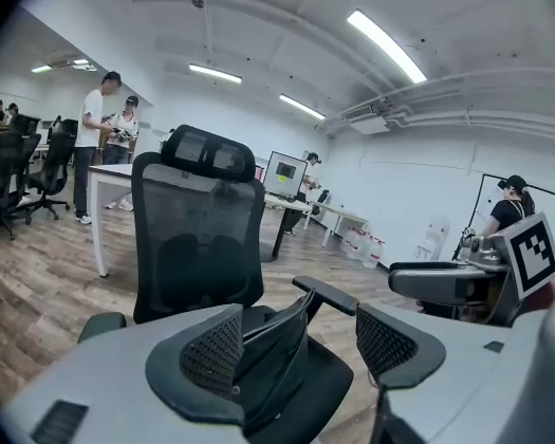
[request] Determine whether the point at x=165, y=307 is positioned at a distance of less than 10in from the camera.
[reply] no
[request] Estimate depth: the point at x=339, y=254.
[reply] 2817mm
